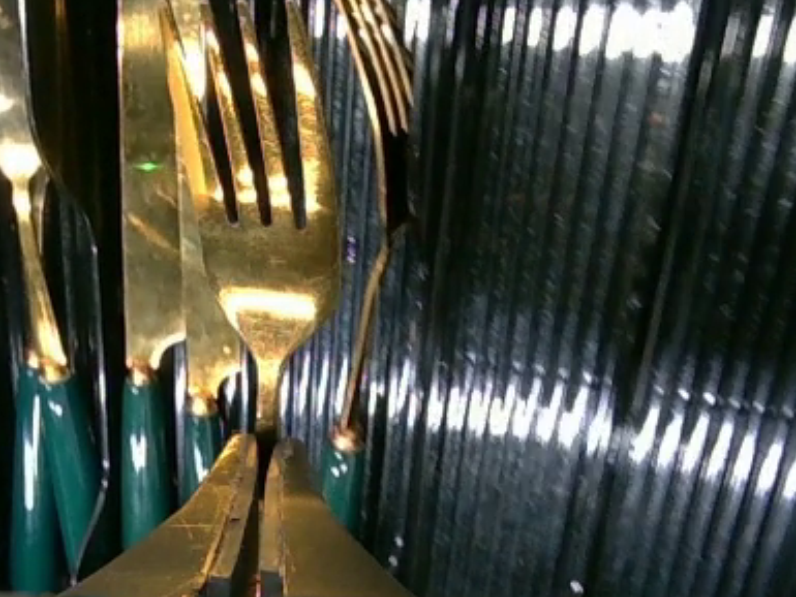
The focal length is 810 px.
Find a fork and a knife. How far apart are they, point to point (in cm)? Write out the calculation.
Fork: at (269, 261), depth ≈ 13.5 cm
Knife: at (149, 195), depth ≈ 19.9 cm
Difference across the image ≈ 3.9 cm
Depth difference = 19.9 − 13.5 = 6.4 cm
Distance = √(difference across the image² + depth difference²) = √(3.9² + 6.4²) = 7.5 cm
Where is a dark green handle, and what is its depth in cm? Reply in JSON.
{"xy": [145, 461], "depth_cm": 22.3}
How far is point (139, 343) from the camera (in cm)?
21.5
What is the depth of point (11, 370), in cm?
23.3
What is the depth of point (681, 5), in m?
0.149
